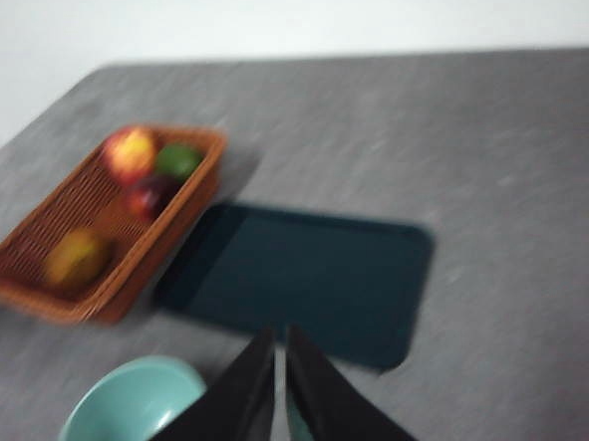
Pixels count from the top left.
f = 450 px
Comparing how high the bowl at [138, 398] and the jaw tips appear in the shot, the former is lower.
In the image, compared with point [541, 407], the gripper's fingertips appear higher.
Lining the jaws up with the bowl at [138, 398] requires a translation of 11.7 cm to the left and 19.2 cm down.
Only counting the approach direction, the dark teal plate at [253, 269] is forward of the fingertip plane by 32.3 cm.
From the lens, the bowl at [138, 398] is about 37.5 cm away.
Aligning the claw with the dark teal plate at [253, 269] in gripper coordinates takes 2.6 cm to the left and 13.5 cm down.
